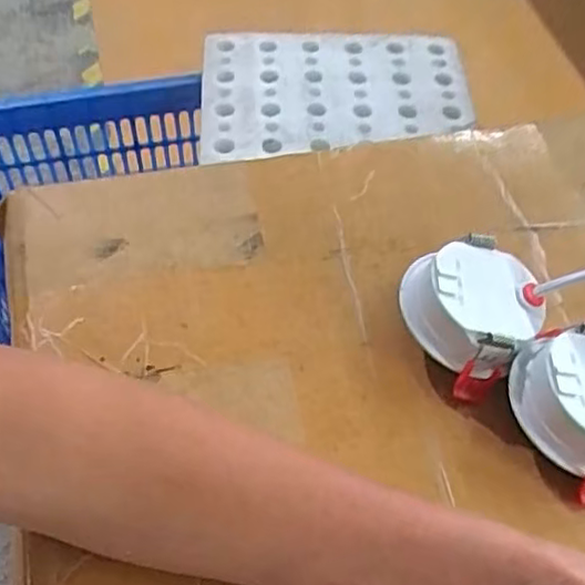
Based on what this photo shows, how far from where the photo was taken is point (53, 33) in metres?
1.913

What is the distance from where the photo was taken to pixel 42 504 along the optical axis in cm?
23.8

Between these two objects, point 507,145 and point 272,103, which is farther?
point 272,103

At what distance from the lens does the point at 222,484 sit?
23.7cm

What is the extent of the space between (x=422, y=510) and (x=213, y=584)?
97mm

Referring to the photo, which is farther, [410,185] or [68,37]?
[68,37]

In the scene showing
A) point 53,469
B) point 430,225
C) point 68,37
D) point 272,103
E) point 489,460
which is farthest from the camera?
point 68,37

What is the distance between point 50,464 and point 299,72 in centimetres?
88.1

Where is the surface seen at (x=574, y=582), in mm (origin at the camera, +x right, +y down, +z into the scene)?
(93, 96, 228)

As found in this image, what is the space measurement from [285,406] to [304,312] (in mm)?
53

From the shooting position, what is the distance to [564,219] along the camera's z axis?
406 mm

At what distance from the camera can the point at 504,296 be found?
0.339 m

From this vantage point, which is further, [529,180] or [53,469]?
[529,180]

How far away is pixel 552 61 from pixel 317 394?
1.765m

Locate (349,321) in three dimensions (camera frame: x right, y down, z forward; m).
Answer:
(0.029, 0.015, 0.359)

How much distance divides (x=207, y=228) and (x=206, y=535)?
0.187m

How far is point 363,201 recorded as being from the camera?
40.8 cm

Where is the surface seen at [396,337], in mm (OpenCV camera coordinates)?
(52, 23, 355)

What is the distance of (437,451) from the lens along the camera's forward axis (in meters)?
0.320

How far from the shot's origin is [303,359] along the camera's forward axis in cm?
34.5

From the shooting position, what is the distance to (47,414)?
0.787ft

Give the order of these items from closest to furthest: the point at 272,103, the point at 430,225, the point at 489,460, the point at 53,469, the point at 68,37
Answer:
the point at 53,469, the point at 489,460, the point at 430,225, the point at 272,103, the point at 68,37

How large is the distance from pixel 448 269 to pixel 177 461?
162 mm
